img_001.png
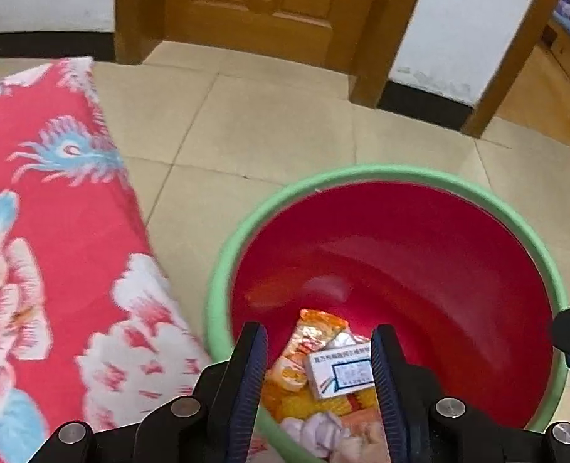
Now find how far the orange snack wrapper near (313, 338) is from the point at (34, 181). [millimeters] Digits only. 310
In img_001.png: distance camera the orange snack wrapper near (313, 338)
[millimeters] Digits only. 405
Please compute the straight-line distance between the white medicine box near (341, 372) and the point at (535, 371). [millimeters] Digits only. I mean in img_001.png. 201
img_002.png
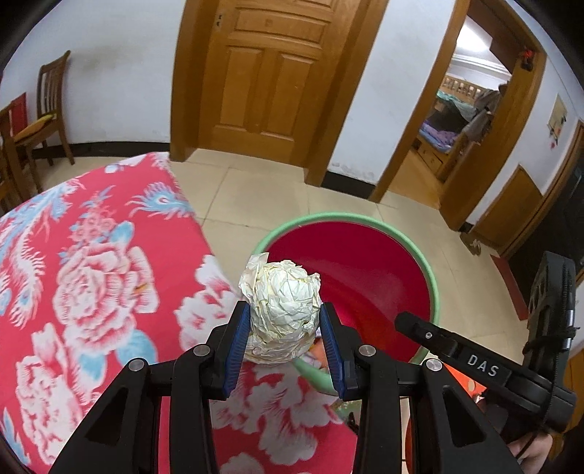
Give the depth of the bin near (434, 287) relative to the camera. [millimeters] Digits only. 247
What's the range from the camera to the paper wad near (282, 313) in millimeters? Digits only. 111
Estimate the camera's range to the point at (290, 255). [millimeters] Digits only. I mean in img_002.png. 331
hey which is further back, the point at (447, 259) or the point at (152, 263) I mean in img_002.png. point at (447, 259)
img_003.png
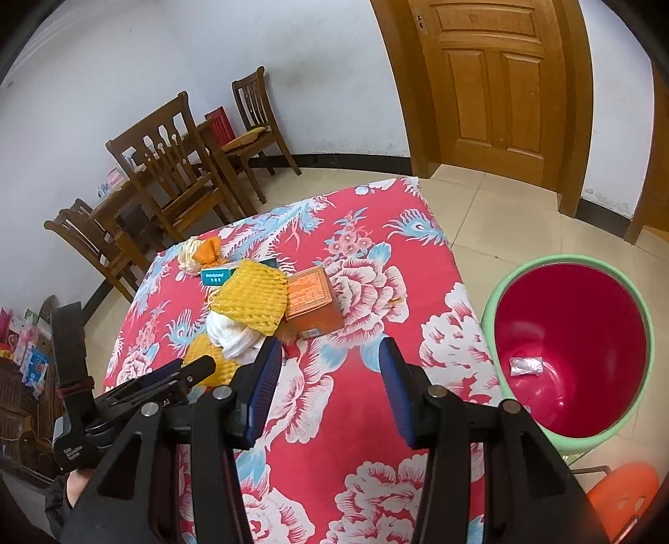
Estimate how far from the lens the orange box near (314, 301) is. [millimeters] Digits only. 224
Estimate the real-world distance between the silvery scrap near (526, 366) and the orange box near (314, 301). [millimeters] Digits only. 417
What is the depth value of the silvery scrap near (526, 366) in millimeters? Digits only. 351
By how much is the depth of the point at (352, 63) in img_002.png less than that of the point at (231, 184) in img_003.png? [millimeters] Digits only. 572
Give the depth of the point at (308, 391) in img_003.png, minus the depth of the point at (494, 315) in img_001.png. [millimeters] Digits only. -79
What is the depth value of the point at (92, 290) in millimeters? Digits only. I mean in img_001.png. 174
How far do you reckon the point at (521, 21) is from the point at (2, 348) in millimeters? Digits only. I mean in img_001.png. 1431
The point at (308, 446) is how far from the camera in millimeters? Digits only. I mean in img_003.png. 181
